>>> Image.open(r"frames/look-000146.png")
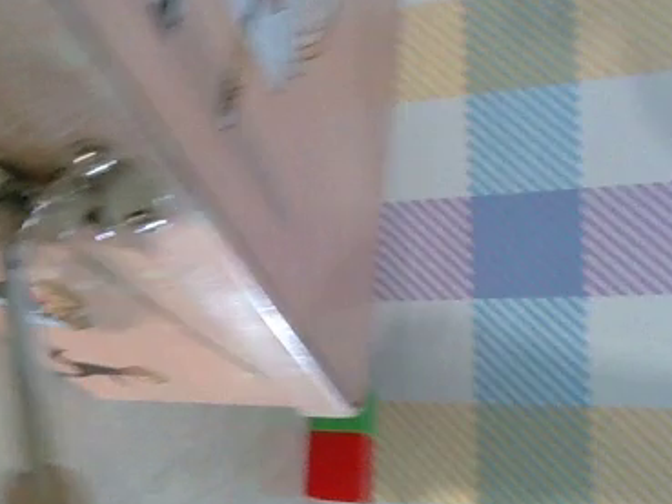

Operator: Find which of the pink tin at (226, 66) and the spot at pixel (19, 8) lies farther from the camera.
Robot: The more distant is the pink tin at (226, 66).
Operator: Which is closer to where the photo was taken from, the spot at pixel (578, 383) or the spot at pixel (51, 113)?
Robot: Closer: the spot at pixel (51, 113)
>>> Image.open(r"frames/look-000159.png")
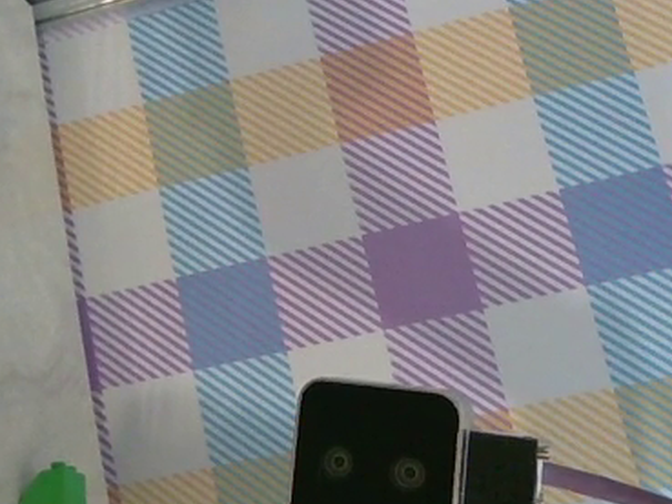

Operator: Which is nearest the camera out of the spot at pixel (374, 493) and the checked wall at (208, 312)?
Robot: It's the spot at pixel (374, 493).
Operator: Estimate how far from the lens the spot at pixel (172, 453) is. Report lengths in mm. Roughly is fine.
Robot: 633 mm or so.
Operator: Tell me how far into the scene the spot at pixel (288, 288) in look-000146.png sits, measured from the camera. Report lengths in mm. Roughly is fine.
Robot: Depth: 150 mm.
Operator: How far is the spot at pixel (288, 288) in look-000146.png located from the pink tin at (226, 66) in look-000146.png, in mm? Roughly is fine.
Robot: Straight line: 48 mm.
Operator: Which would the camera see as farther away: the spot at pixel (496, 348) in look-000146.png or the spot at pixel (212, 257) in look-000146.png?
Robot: My answer is the spot at pixel (496, 348) in look-000146.png.
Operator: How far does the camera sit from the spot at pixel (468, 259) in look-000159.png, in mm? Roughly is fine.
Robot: 650 mm, roughly.
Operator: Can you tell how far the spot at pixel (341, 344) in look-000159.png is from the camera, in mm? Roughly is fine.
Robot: I'd say 643 mm.
